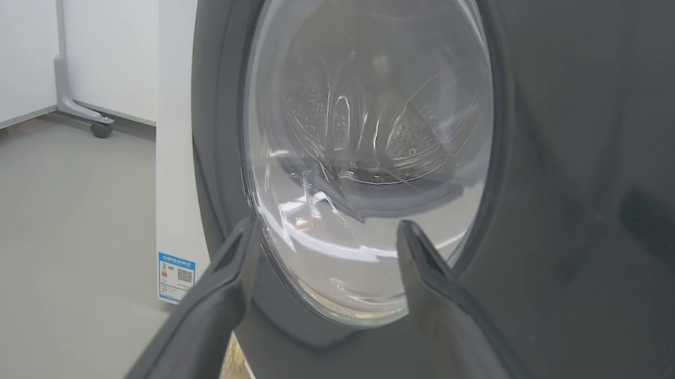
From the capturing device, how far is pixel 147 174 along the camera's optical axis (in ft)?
3.332

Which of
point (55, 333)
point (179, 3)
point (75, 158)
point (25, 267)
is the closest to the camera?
point (179, 3)

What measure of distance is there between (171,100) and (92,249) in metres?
0.467

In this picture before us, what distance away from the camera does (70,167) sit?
951 millimetres

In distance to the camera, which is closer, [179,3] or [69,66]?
[179,3]

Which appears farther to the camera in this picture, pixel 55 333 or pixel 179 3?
pixel 55 333

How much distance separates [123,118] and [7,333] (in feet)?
2.806

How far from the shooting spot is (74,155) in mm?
1007

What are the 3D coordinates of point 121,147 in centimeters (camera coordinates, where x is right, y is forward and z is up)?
(-69.7, 111.5, 13.4)

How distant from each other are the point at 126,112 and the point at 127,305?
77.7 centimetres

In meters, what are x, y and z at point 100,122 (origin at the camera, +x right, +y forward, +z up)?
(-0.803, 1.161, 0.227)

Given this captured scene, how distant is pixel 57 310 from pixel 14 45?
0.763 meters

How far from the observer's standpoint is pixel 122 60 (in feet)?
3.498

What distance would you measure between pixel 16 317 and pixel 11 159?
59.5 centimetres

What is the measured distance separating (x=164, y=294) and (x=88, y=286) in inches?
6.28

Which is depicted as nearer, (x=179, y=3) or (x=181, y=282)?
(x=179, y=3)

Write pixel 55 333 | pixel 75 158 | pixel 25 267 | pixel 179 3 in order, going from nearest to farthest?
1. pixel 179 3
2. pixel 55 333
3. pixel 25 267
4. pixel 75 158

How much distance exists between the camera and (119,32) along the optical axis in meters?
1.023

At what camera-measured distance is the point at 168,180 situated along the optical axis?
0.507 meters

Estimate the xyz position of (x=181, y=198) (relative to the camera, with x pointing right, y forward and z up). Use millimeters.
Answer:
(-229, 518, -14)

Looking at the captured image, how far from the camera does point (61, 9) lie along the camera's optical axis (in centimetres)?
99.2

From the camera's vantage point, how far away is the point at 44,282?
0.626 m

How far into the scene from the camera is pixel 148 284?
680 mm
